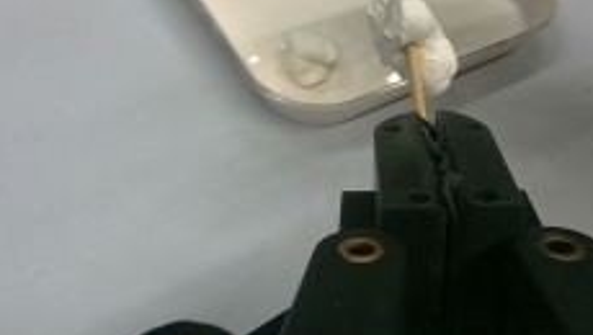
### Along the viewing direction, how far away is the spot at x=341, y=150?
Roughly 212 mm from the viewpoint.

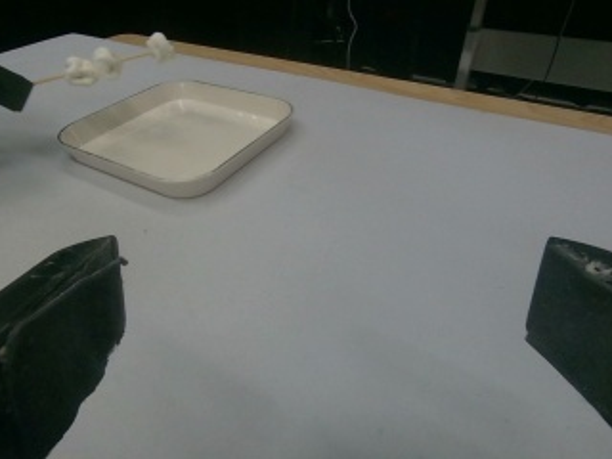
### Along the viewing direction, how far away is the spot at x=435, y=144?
Roughly 341 mm from the viewpoint.

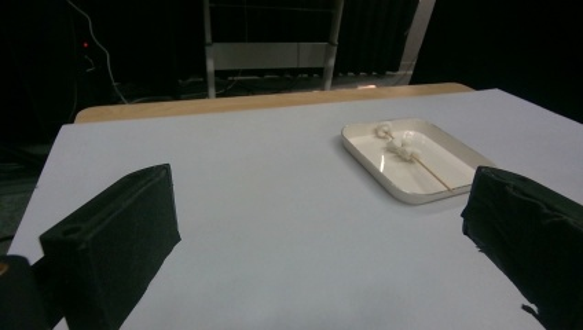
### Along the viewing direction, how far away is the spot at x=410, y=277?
Roughly 235 mm from the viewpoint.

